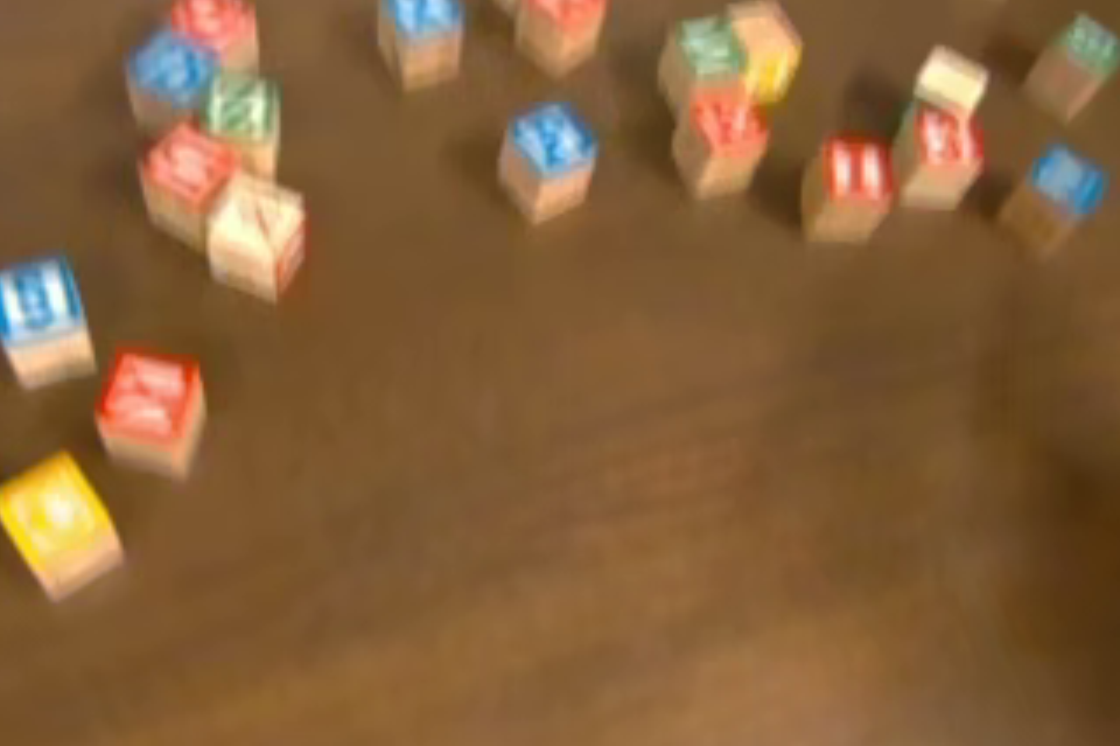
narrower than 2 in, the red-printed block at pixel <152, 394>?
a. No
b. Yes
-> b
Let me know the depth of the red-printed block at pixel <152, 394>.
a. 8 in
b. 4 in
c. 16 in
-> c
Estimate the distance that separates the blue-printed cube at pixel <36, 309> and the red-printed block at pixel <152, 394>.
a. 5 in
b. 19 in
c. 9 in
d. 2 in
-> d
